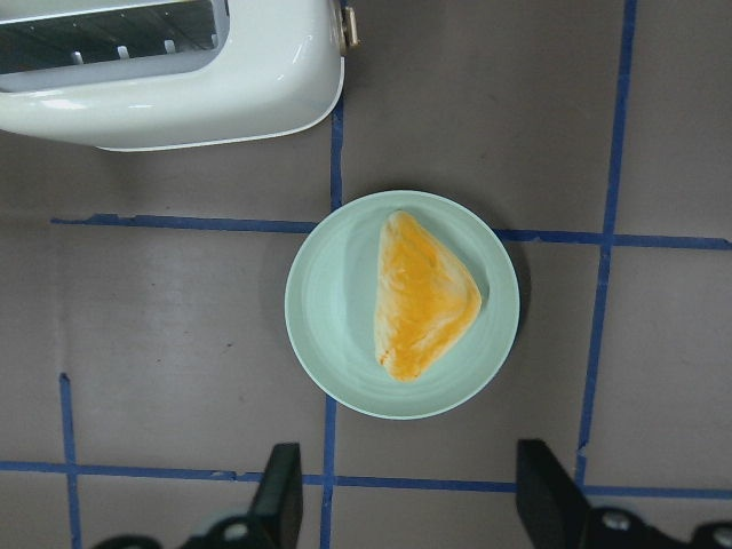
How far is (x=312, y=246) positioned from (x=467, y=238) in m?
0.131

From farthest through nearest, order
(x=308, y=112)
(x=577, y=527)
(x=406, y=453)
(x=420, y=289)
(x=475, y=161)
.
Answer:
(x=406, y=453)
(x=475, y=161)
(x=420, y=289)
(x=308, y=112)
(x=577, y=527)

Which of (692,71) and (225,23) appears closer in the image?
(225,23)

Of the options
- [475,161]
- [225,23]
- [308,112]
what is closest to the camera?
[225,23]

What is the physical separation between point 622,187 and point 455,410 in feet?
0.810

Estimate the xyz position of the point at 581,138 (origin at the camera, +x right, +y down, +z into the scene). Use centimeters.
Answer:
(17.7, -11.2, 44.9)

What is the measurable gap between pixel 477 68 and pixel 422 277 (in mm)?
181

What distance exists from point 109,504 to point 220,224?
11.60 inches

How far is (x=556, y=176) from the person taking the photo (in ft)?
1.489

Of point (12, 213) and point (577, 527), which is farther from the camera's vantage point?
point (12, 213)

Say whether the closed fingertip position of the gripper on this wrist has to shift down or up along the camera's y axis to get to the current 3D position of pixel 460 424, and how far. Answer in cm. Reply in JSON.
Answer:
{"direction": "down", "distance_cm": 8.3}

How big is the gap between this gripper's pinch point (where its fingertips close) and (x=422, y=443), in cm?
35.3

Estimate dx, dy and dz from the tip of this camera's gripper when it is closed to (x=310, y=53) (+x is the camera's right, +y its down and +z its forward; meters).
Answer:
(-0.046, -0.181, 0.134)

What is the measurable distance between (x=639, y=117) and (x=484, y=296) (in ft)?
0.656

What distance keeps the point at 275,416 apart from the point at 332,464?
0.071 m

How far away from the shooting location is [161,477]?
19.72 inches

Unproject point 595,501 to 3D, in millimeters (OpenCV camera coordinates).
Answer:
(214, 222, 506)

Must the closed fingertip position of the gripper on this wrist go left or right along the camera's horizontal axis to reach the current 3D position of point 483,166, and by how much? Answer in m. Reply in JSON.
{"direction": "right", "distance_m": 0.084}

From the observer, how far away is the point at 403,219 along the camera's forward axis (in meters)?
0.435

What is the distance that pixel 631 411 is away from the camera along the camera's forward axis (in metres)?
0.490

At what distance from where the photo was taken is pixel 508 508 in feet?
1.662

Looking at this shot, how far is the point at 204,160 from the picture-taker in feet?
1.481

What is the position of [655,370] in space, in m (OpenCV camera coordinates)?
(0.259, 0.091, 0.483)

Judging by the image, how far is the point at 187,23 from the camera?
1.013 ft

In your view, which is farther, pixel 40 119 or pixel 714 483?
pixel 714 483

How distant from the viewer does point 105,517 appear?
508 mm

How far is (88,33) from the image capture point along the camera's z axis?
1.010 feet
